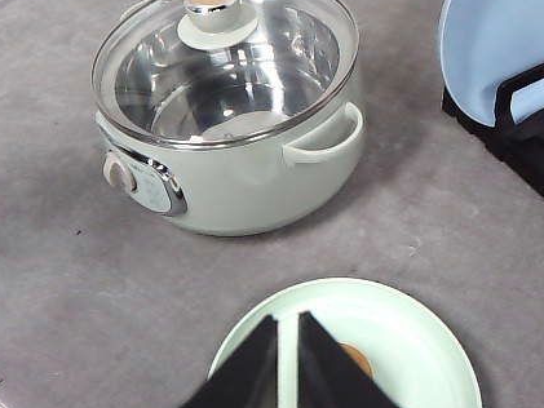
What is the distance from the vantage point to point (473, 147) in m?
0.59

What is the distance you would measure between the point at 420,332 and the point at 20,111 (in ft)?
1.79

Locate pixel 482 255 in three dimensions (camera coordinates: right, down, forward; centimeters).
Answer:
(18.5, 4.5, 51.2)

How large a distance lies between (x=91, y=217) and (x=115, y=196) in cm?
3.3

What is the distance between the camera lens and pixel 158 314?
0.52 m

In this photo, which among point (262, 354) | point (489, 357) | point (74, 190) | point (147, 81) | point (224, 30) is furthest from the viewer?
point (74, 190)

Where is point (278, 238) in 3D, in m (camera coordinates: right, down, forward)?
(0.006, 0.032, 0.554)

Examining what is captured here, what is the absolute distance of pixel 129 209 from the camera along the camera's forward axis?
1.975ft

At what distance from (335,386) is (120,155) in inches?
17.12

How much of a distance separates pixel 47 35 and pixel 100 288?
450mm

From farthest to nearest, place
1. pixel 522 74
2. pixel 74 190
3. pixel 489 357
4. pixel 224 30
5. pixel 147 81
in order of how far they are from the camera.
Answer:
pixel 74 190 → pixel 147 81 → pixel 522 74 → pixel 224 30 → pixel 489 357

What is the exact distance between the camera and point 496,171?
0.57m

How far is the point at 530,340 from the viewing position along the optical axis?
45.9cm

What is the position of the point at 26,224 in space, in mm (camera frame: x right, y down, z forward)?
(-251, 20, 609)

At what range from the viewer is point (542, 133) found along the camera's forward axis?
0.57 meters

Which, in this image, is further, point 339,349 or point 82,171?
point 82,171

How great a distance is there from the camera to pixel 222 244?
0.56m

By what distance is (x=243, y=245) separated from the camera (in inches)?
21.76

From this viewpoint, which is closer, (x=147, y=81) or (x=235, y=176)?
(x=235, y=176)

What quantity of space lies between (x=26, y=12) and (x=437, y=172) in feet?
2.15

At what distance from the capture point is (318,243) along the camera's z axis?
0.54m

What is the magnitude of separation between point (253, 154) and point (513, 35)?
0.971 ft
